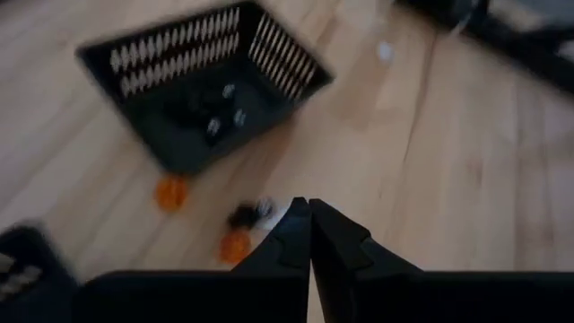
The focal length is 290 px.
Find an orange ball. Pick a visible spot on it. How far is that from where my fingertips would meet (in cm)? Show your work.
Where the fingertips would meet: pixel (316, 214), depth: about 11.0 cm
Orange ball: pixel (170, 189), depth: about 21.5 cm
Ahead = object depth - fingertip depth = 21.5 - 11.0 = 10.5 cm
Right of the fingertips: about -9.8 cm
Down from the fingertips: about 0.0 cm
Straight-line distance = sqrt(ahead^2 + right^2 + down^2) = sqrt(10.5^2 + (-9.8)^2 + 0.0^2) = 14.4 cm
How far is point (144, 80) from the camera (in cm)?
23.8
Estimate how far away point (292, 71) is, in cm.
27.1
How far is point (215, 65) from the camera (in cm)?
28.2
